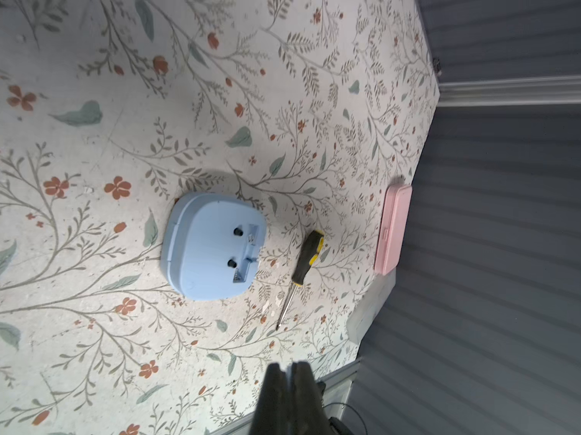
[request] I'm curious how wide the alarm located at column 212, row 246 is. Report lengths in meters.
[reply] 0.091 meters
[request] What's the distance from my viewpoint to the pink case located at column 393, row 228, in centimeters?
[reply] 57.6 centimeters
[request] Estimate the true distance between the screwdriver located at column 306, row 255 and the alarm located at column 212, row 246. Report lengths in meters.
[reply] 0.181 meters
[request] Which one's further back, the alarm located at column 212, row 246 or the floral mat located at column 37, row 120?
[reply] the alarm
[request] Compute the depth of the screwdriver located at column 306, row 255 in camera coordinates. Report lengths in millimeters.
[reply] 376 millimeters
